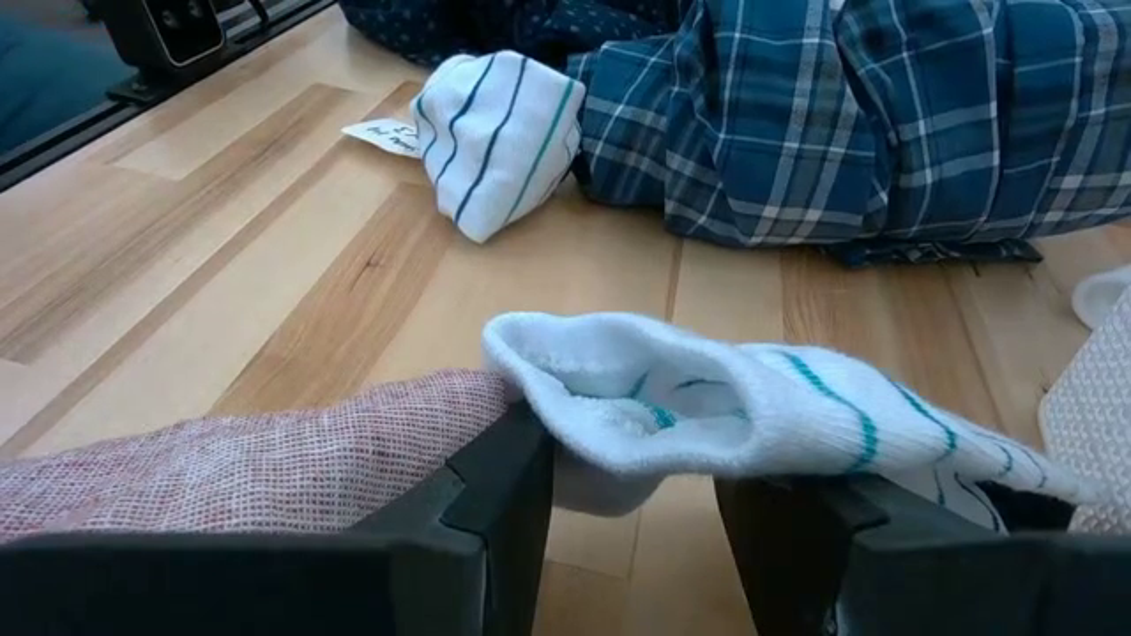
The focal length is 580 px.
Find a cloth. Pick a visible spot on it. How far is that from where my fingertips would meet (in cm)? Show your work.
Where the fingertips would meet: pixel (628, 419), depth ~ 10.9 cm
Cloth: pixel (497, 105), depth ~ 23.7 cm
Forward = object depth - fingertip depth = 23.7 - 10.9 = 12.8 cm
Right of the fingertips ~ -4.2 cm
Down from the fingertips ~ -10.8 cm
Straight-line distance = sqrt(forward**2 + right**2 + down**2) = sqrt(12.8**2 + (-4.2)**2 + (-10.8)**2) = 17.3 cm
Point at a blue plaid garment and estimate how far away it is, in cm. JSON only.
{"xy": [902, 126], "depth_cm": 21.4}
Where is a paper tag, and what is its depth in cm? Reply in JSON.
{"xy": [386, 133], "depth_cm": 29.1}
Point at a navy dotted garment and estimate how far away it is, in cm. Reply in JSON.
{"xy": [430, 29], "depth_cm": 35.1}
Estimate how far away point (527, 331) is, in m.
0.104
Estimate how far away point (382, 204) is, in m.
0.255
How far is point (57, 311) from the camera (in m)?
0.194
